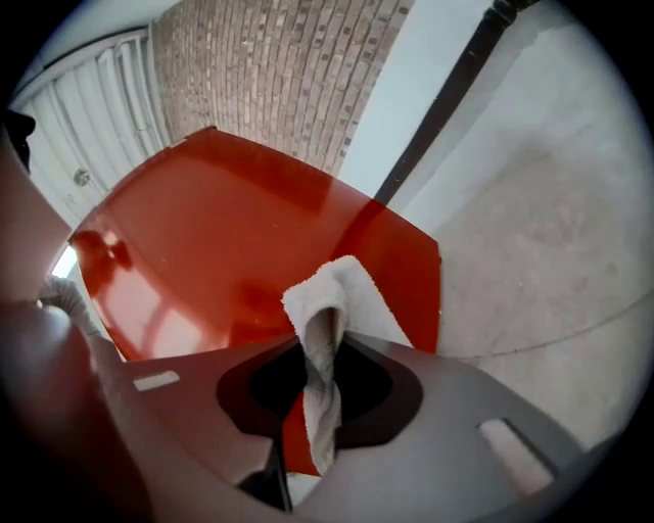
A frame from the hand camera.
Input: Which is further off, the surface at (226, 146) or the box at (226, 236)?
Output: The surface at (226, 146)
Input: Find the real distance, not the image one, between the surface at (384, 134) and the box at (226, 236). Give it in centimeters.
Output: About 82.2 centimeters
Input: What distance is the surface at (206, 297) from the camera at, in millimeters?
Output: About 117 millimeters
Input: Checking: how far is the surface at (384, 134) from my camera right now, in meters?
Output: About 0.598 meters
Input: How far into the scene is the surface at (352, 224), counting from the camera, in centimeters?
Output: About 20.0 centimeters
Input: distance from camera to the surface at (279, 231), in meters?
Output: About 0.166 meters
